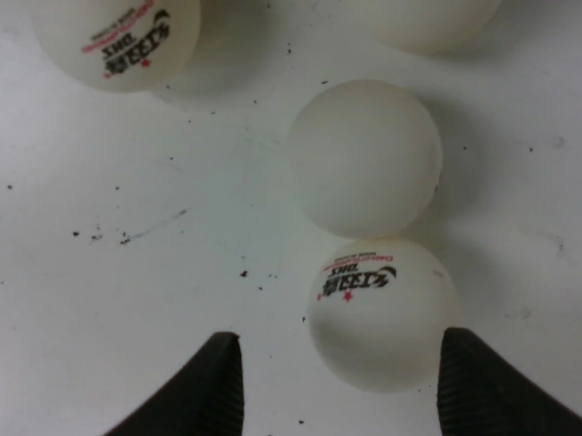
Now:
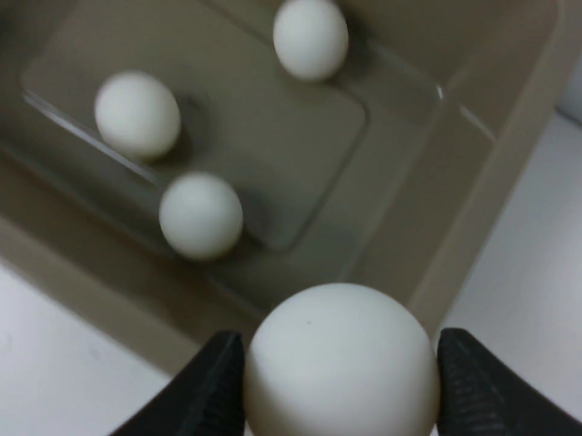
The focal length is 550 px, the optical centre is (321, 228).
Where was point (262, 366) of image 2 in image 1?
moved
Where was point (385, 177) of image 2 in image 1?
out of view
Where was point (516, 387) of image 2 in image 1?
on the gripper
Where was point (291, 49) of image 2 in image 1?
out of view
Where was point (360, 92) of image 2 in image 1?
out of view
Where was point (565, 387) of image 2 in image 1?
out of view
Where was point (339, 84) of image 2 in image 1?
out of view
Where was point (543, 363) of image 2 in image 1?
out of view
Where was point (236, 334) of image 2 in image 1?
on the gripper
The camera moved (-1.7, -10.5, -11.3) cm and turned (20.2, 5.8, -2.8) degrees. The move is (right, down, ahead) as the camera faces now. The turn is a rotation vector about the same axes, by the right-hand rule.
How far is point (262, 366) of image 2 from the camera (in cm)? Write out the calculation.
In image 1: it moved, so can't triangulate
Estimated depth ≈ 10.2 cm
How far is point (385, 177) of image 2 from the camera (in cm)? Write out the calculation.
In image 1: out of view, so can't triangulate
Estimated depth ≈ 30.1 cm
